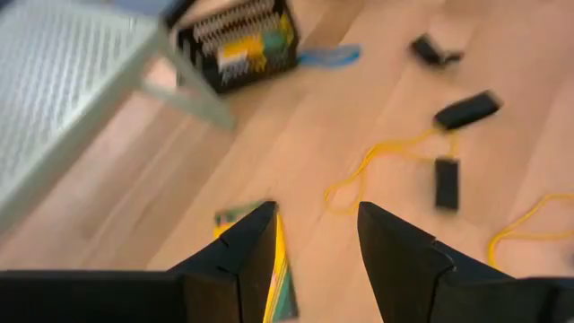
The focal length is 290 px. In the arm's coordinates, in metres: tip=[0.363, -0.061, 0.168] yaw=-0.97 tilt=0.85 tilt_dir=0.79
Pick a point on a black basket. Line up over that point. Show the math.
Black basket: at (252, 30)
Going straight down, the gripper lands at: (343, 274)
Error right in the image ≈ -0.097 m
Error up in the image ≈ 0.324 m
Image right, in the arm's axes = (cos(yaw), sin(yaw)) = (cos(-0.97), sin(-0.97)) = (0.565, -0.825)
Image up, in the arm's axes = (-sin(yaw), cos(yaw)) = (0.825, 0.565)
Move = error right × image right + error up × image up = -0.097 × (0.565, -0.825) + 0.324 × (0.825, 0.565) = (0.212, 0.263) m
New position = tip + move = (0.363, -0.061) + (0.212, 0.263) = (0.575, 0.202) m
Distance to move = √(0.212² + 0.263²) = 0.338 m
Lined up before moving (within 0.02 m)? 0.338 ≥ 0.02, so no
